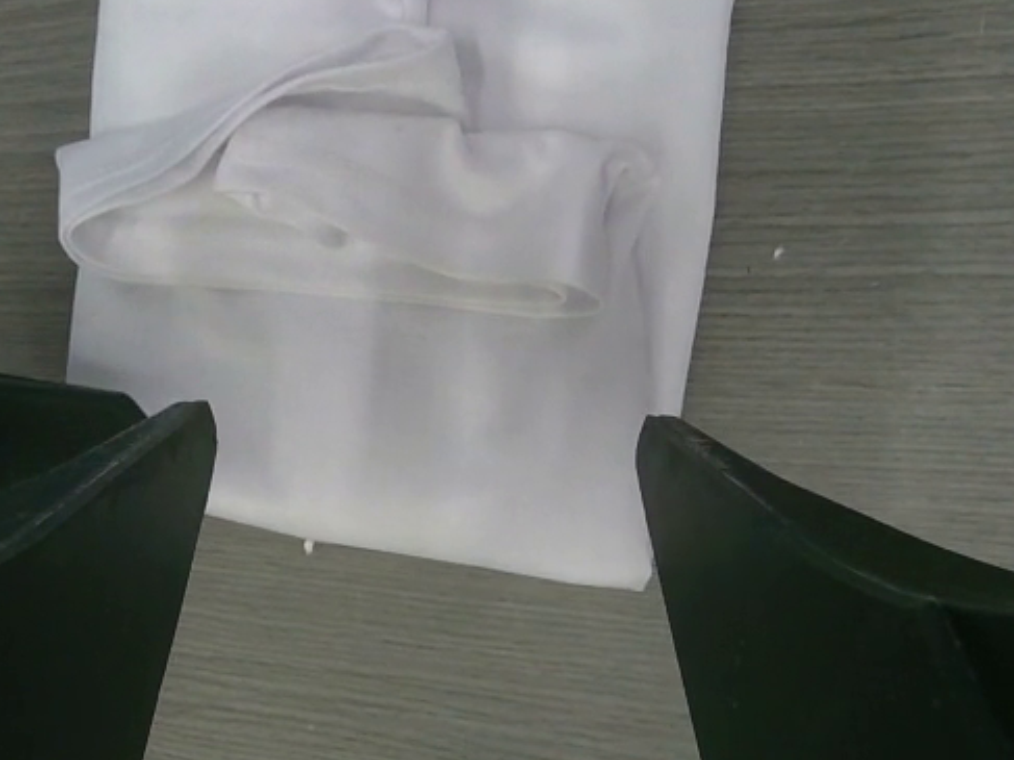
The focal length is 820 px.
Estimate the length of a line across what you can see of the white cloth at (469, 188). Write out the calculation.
Physical size ≈ 20.0 cm
Edge pixels: (68, 147), (710, 213)
Size in pixels = √((710 - 68)² + (213 - 147)²) = 645 px
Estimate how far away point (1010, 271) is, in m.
0.211
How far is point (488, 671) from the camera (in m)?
0.258
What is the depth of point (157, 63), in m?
0.263
